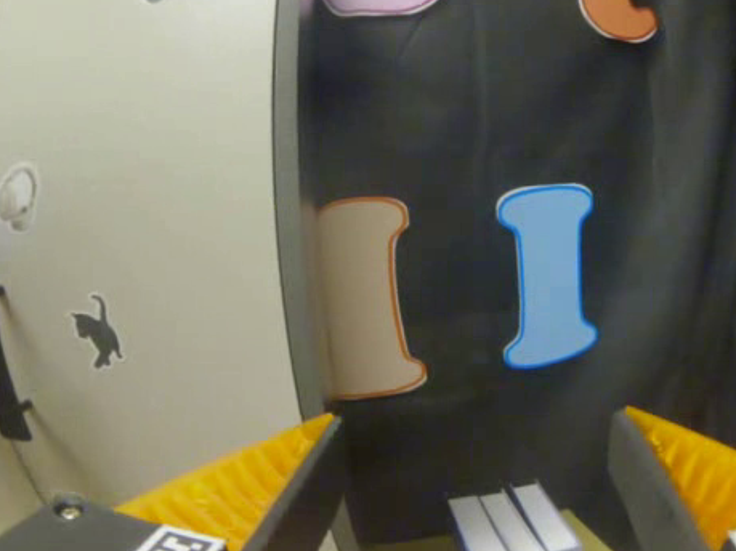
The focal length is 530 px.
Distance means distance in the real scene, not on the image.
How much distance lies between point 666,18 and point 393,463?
927mm

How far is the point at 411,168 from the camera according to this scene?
25.67 inches

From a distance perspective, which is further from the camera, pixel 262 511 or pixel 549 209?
pixel 549 209

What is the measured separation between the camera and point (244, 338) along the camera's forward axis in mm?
326

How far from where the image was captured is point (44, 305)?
0.31 m

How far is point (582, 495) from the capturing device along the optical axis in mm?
770

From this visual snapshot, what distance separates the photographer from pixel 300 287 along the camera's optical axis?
0.33 metres

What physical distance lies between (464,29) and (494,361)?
21.22 inches

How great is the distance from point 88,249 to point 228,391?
13.9 cm

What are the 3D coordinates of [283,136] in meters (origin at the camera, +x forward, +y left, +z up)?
(0.313, 0.056, 0.097)

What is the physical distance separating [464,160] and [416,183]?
0.245ft

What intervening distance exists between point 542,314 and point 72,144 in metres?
0.63

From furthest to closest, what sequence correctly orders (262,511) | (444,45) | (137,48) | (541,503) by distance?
(444,45), (541,503), (137,48), (262,511)

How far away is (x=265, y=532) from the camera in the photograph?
9.7 centimetres

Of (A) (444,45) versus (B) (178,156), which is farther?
(A) (444,45)

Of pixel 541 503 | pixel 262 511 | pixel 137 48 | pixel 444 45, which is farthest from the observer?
pixel 444 45

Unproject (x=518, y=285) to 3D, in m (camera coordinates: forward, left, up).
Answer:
(0.695, -0.208, -0.019)

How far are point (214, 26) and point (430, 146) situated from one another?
1.307 feet

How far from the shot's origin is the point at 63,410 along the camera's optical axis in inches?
12.64

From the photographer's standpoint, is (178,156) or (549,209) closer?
(178,156)

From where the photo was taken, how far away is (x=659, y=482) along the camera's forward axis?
9.8 centimetres

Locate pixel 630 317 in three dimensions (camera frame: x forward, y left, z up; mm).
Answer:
(712, -396, -85)

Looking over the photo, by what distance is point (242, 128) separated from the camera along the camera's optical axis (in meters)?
0.31
